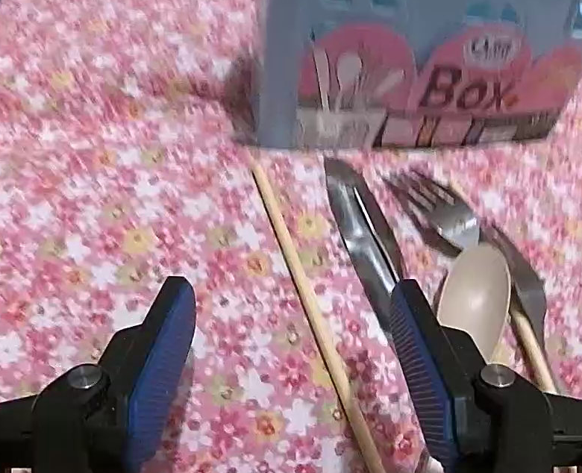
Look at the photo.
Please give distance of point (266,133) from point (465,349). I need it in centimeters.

approximately 15.3 cm

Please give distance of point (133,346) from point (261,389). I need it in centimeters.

approximately 6.8 cm

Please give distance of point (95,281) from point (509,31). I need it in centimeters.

approximately 20.0 cm

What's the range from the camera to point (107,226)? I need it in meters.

approximately 0.176 m

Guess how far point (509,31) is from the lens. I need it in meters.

approximately 0.170 m

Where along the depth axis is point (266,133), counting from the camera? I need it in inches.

approximately 8.5 in

